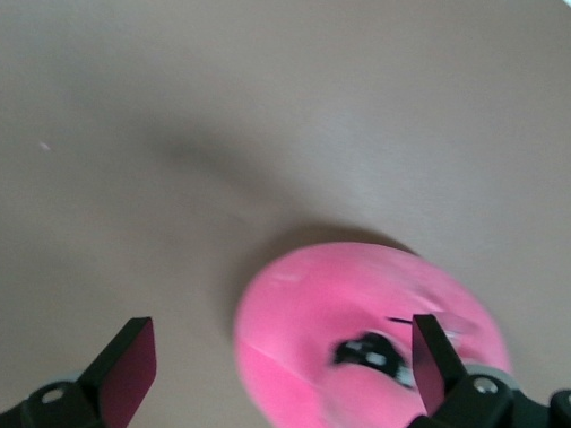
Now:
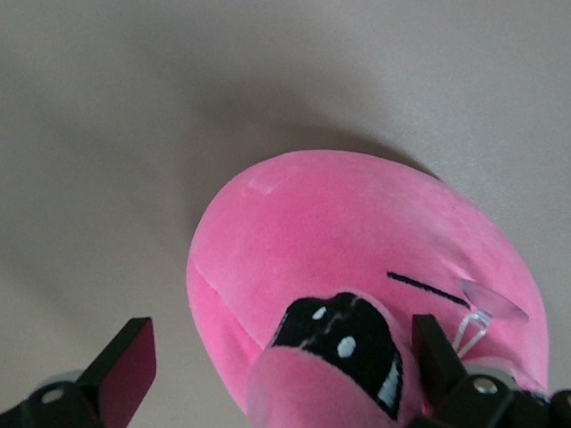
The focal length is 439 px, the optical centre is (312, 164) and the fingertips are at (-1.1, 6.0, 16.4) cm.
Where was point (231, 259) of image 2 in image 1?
[278, 332]
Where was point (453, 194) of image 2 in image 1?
[419, 260]
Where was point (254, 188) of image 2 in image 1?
[281, 278]
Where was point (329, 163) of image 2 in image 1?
[330, 252]
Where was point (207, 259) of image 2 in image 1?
[258, 336]
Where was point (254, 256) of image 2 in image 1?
[296, 325]
